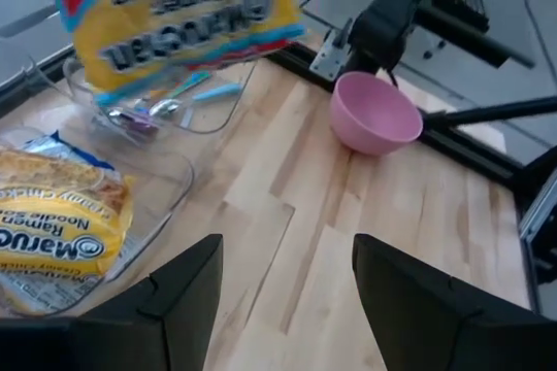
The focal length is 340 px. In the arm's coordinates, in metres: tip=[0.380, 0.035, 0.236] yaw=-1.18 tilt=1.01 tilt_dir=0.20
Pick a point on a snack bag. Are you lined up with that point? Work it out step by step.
Snack bag: at (32, 215)
Where the gripper would land if lowered vertically: (192, 364)
Gap right in the picture ~ -0.137 m
Gap up in the picture ~ 0.075 m
Picture right, in the arm's axes = (cos(yaw), sin(yaw)) = (cos(-1.18), sin(-1.18)) = (0.381, -0.925)
Picture up, in the arm's axes = (-sin(yaw), cos(yaw)) = (0.925, 0.381)
Move = gap right * picture right + gap up * picture up = -0.137 * (0.381, -0.925) + 0.075 * (0.925, 0.381) = (0.017, 0.155) m
New position = tip + move = (0.380, 0.035) + (0.017, 0.155) = (0.397, 0.190) m
Distance to move = sqrt(0.017**2 + 0.155**2) = 0.156 m
Lined up (within 0.02 m)? 0.156 >= 0.02, so no
